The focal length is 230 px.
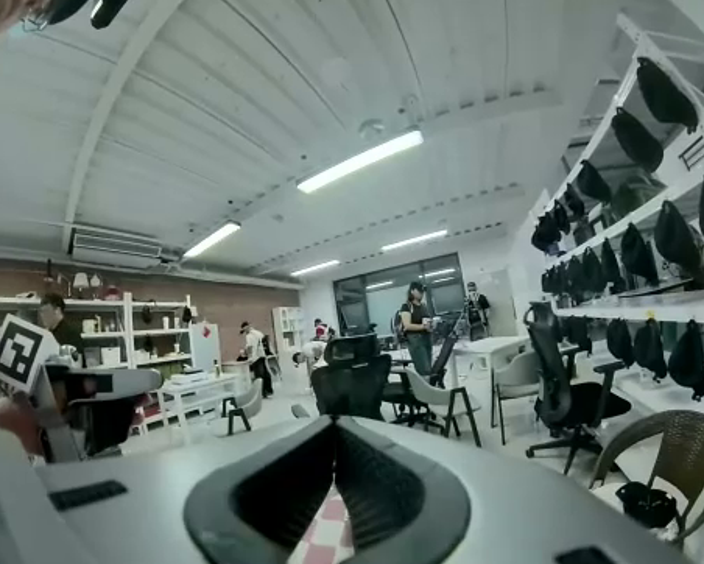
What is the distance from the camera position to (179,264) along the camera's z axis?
365.2 centimetres

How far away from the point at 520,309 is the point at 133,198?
6288mm

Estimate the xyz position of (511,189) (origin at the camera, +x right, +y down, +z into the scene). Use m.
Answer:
(2.540, -1.505, 3.279)

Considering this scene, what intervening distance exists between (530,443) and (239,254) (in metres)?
5.163

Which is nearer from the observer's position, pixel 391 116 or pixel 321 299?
pixel 391 116

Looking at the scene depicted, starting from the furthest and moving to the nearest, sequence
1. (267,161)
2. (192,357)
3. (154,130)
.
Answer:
(192,357), (267,161), (154,130)

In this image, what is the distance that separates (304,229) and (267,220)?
2.404 ft

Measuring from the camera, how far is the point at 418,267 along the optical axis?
4.662 metres

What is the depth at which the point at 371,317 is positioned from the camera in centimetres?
485.1

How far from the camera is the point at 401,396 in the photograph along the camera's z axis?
2043 mm

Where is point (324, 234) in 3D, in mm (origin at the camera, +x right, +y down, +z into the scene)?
(-491, -872, 4232)

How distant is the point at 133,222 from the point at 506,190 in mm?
5498

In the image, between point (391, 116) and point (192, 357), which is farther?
point (192, 357)

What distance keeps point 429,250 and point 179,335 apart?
494.7cm

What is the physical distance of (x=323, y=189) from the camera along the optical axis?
2.860m

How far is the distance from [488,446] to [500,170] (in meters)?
3.268

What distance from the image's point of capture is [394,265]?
4.936 meters

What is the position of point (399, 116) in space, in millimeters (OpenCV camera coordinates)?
(436, -1488, 1881)

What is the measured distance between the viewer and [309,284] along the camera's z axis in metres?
4.889

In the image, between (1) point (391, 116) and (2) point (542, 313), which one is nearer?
(2) point (542, 313)

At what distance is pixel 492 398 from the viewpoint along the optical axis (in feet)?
6.019

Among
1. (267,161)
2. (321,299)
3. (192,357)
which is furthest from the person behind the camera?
(321,299)

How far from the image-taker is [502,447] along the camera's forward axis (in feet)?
4.856
